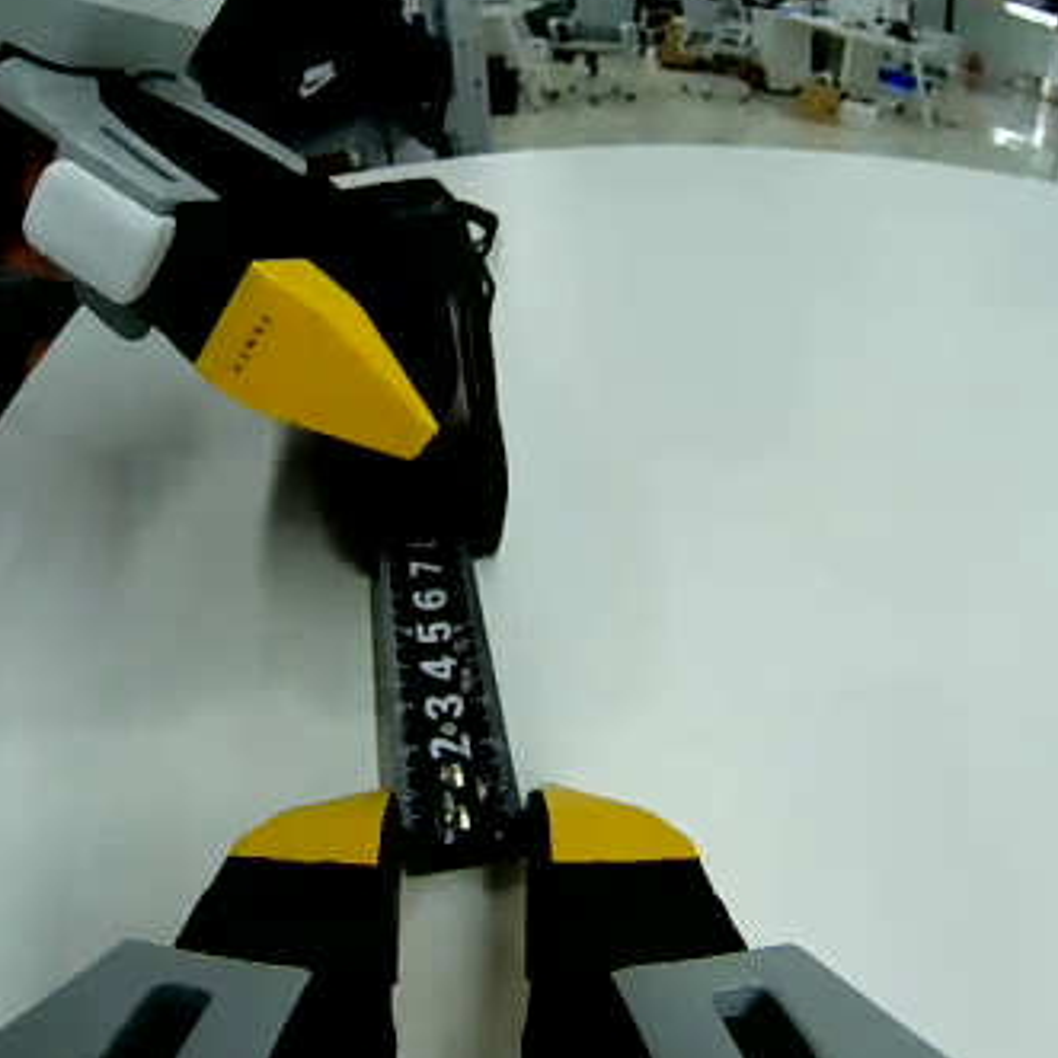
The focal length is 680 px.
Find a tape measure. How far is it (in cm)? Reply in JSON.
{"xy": [445, 746], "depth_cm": 11.8}
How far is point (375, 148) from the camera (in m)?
1.035
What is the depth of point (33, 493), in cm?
23.8
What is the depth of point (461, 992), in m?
0.103
